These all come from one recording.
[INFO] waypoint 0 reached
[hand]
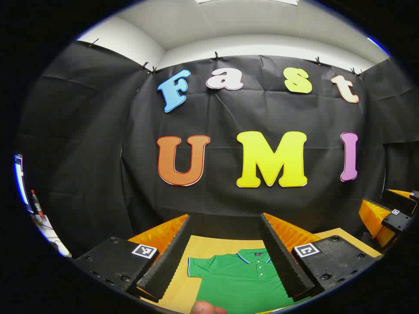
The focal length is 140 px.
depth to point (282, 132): 23.2 in
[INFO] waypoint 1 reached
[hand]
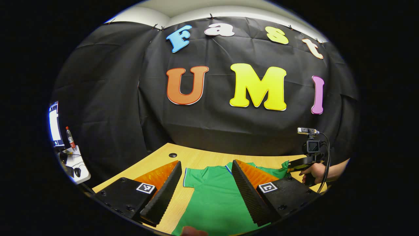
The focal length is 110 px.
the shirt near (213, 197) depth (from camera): 11.2 in
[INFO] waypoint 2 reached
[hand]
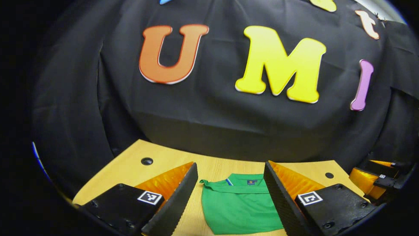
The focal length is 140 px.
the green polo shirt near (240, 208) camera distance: 12.8 in
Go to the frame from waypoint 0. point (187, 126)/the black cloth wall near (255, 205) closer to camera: the black cloth wall near (255, 205)
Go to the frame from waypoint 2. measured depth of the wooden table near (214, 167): 21.4 in
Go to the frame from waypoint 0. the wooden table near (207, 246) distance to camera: 20.9 in
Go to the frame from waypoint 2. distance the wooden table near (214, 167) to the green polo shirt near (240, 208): 9.5 in
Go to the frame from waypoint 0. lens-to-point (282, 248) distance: 2.6 in
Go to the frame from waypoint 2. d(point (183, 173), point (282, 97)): 18.4 in
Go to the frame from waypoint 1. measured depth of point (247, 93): 21.1 in
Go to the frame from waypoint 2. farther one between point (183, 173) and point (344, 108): point (344, 108)
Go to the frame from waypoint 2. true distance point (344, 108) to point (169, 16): 36.8 in
